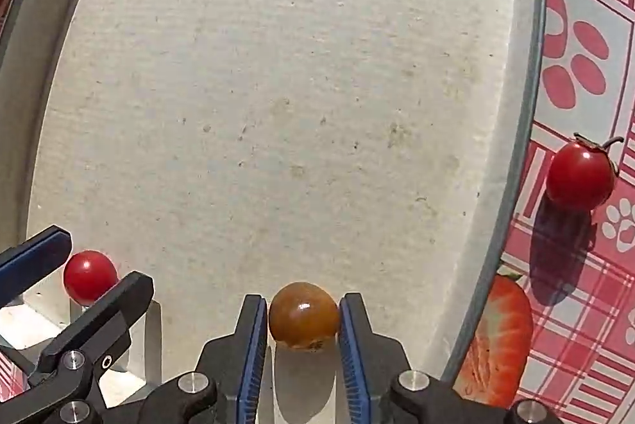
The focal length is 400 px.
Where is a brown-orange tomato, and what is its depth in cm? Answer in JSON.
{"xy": [303, 315], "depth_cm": 11.3}
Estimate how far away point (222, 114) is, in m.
0.14
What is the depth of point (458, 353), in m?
0.09
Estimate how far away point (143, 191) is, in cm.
14.6
